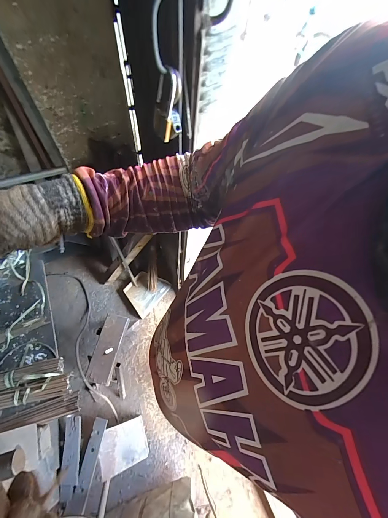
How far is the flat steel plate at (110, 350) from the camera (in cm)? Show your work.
Edge pixels: (117, 315), (96, 384)
Real size ≈ 30.3 cm
Size in the image = √((117 - 96)² + (384 - 315)²) = 72 px
Focal length ≈ 250 px
Distance from the camera = focal length · real size / size in the image = 250 · 30.3 / 72 = 105.2 cm
